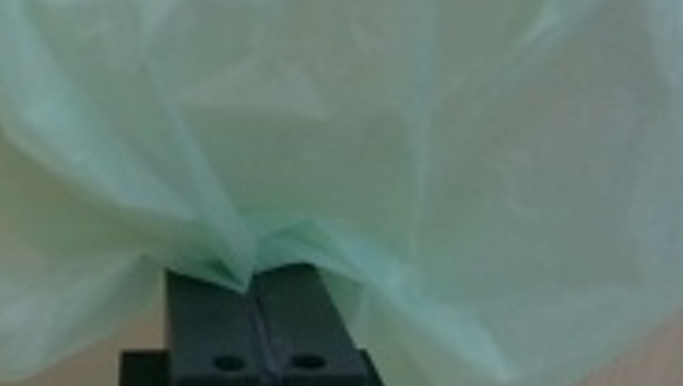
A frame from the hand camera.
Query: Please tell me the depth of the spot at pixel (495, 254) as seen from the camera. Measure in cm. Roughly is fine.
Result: roughly 11cm
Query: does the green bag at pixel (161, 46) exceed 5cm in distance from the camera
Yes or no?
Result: yes
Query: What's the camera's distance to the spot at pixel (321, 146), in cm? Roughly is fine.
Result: roughly 10cm
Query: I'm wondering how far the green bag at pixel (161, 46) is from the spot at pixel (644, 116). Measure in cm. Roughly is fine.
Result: roughly 6cm
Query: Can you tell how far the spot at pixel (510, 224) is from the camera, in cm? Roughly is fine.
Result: roughly 11cm
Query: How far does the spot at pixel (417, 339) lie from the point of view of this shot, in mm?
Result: roughly 116mm
